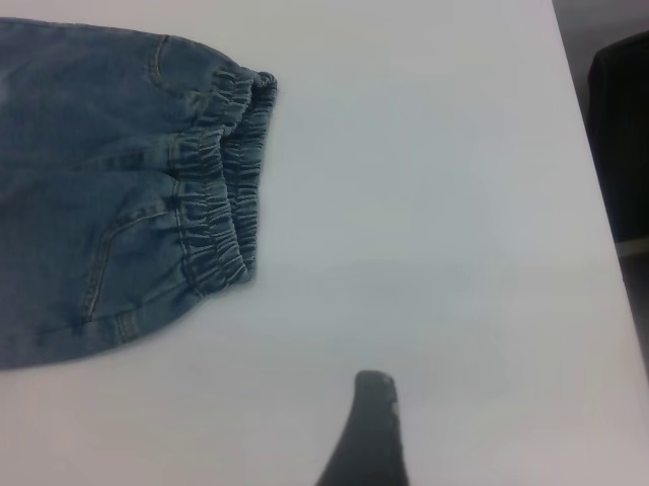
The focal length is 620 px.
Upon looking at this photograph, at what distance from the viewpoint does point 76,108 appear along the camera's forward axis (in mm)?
548

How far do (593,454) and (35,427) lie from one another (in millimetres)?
362

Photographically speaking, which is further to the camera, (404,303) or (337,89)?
(337,89)

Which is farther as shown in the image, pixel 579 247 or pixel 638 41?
pixel 638 41

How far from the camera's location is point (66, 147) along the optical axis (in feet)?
1.747

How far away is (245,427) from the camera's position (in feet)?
1.341

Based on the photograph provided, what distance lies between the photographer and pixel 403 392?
0.414 metres

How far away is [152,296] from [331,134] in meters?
0.208

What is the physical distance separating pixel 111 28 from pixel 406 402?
1.470 feet

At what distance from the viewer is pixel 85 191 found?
0.503m

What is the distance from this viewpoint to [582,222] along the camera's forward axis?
470 millimetres

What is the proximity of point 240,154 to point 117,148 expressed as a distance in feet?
0.342

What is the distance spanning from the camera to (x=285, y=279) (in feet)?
1.528

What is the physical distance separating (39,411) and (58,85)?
0.979 feet

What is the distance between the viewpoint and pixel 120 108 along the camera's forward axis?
1.788ft

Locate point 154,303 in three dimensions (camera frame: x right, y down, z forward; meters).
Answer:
(-0.120, 0.040, 0.453)

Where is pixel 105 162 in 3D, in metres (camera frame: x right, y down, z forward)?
(-0.179, -0.073, 0.522)

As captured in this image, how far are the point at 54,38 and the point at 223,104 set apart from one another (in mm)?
195

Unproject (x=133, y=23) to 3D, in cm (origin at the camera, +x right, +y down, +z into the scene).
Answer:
(-18.7, -22.7, 62.7)

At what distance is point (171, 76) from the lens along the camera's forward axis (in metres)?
0.560

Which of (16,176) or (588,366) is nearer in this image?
(588,366)
